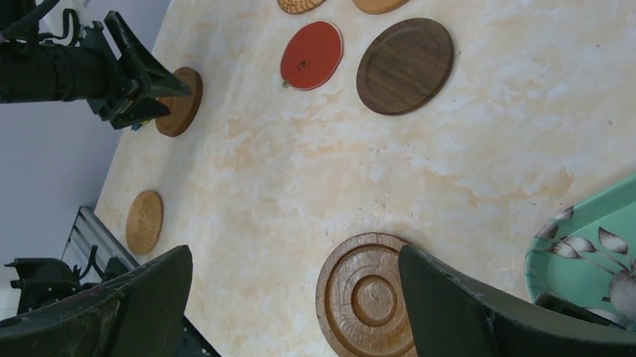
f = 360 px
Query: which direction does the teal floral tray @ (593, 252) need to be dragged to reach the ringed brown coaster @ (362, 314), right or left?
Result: left
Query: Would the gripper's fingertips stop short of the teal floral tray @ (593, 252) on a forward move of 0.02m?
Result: Yep
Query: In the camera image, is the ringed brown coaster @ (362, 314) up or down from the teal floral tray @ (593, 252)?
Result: down
